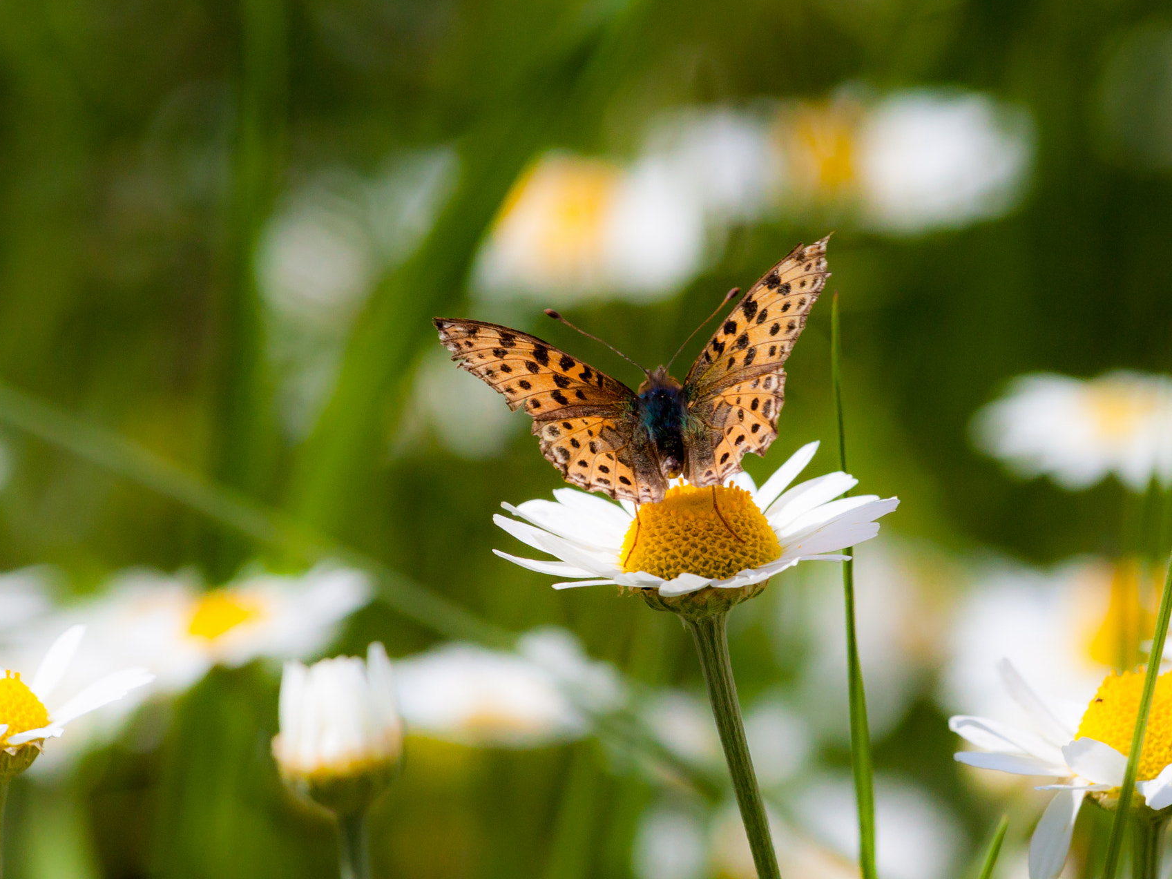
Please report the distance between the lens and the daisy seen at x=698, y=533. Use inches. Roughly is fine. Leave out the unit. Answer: 7
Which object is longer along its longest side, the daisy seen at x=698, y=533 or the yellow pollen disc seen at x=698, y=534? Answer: daisy
